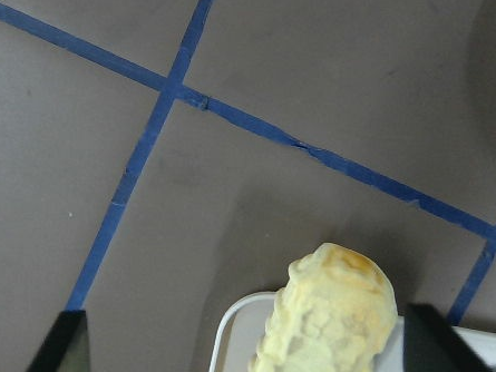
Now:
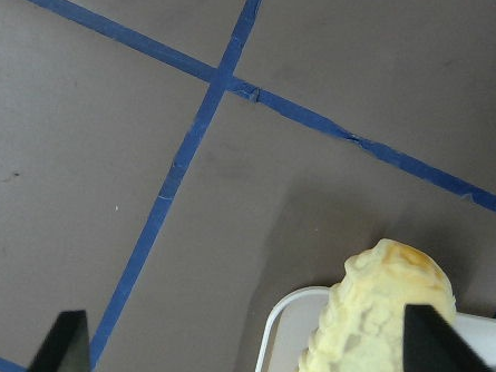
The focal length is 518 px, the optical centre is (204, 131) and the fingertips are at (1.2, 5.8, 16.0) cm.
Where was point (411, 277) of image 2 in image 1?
[351, 280]
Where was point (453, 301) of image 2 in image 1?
[393, 304]
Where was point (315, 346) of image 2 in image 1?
[262, 350]
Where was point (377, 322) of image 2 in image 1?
[318, 324]
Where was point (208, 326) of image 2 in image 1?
[162, 332]
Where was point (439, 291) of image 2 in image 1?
[378, 294]
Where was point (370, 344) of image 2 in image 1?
[312, 347]
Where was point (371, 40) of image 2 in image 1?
[316, 50]
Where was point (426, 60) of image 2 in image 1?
[370, 70]
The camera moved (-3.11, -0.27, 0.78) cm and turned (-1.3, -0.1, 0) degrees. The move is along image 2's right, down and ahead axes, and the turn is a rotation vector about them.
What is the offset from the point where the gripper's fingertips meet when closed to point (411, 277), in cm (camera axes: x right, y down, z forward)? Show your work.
In image 1: (351, 280)
Lens distortion: small
With the camera's turn undone = (351, 280) rotated by (1.3, 0.1, 0) degrees = (351, 267)
Shift in x = 351 - 411 = -60 px
Pixels from centre = 351 - 204 = 147 px
Depth = (focal length * move right - pixels from centre * move ahead) / shift = (518 * (-3.11) - 147 * 0.78) / (-60) = (-1610.98 - 114.66) / (-60) = -1725.64 / (-60) = 28.8 cm
Right of the camera = (x - centre x) * depth / focal length = (411 - 204) * 28.8 / 518 = 11.5 cm
Down from the camera = (y - centre y) * depth / focal length = (277 - 131) * 28.8 / 518 = 8.1 cm
From the fingertips = (right, down, depth) - fingertips = (11.5, 8.1, 28.8) - (1.2, 5.8, 16.0) = (10.3, 2.3, 12.8) cm
Would closing now pinch that exact spot? no
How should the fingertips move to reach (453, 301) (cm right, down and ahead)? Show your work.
In image 1: (393, 304)
Lens distortion: small
With the camera's turn undone = (393, 304) rotated by (1.3, 0.1, 0) degrees = (393, 291)
Shift in x = 393 - 453 = -60 px
Pixels from centre = 393 - 204 = 189 px
Depth = (focal length * move right - pixels from centre * move ahead) / shift = (518 * (-3.11) - 189 * 0.78) / (-60) = (-1610.98 - 147.42) / (-60) = -1758.4 / (-60) = 29.3 cm
Right of the camera = (x - centre x) * depth / focal length = (453 - 204) * 29.3 / 518 = 14.1 cm
Down from the camera = (y - centre y) * depth / focal length = (301 - 131) * 29.3 / 518 = 9.6 cm
From the fingertips = (right, down, depth) - fingertips = (14.1, 9.6, 29.3) - (1.2, 5.8, 16.0) = (12.9, 3.8, 13.3) cm
Would closing now pinch that exact spot? no
